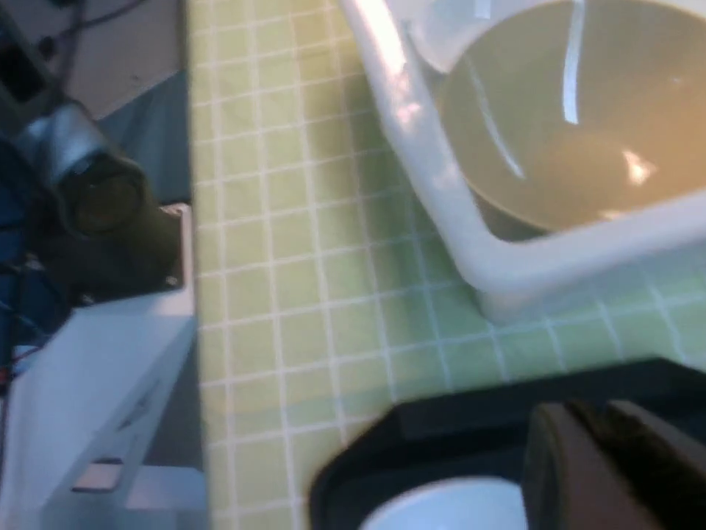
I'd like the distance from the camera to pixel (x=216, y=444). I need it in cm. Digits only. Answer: 46.4
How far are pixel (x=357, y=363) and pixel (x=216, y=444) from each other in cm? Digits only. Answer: 11.4
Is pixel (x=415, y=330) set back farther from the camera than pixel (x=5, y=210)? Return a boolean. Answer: False
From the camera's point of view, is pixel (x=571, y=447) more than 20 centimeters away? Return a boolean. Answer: False
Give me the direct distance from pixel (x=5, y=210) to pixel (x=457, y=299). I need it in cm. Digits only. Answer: 123.2
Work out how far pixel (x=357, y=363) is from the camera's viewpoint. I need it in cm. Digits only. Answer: 48.0
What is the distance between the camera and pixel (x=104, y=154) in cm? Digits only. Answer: 43.2
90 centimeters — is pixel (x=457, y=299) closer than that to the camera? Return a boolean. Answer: True
